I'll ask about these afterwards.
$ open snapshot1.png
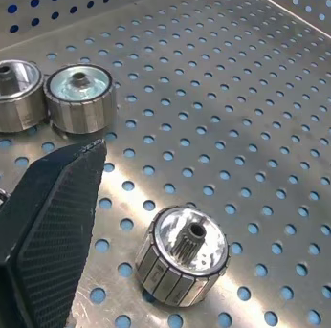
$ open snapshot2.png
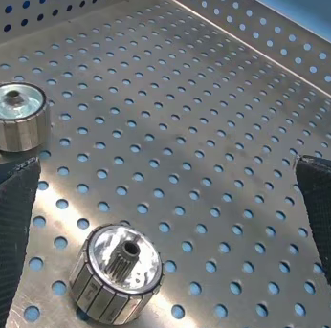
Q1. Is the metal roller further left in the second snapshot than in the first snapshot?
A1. Yes.

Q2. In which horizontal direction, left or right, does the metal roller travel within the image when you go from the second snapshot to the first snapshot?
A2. Right.

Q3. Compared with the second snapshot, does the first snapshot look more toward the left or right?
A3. Left.

